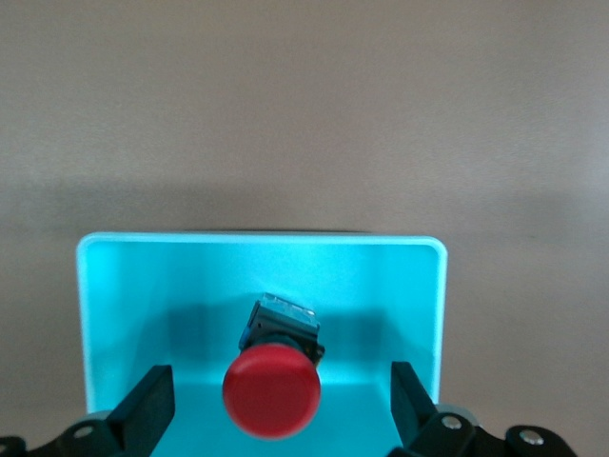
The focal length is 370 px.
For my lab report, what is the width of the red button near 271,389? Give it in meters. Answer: 0.037 m
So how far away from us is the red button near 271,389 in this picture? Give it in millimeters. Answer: 139 mm
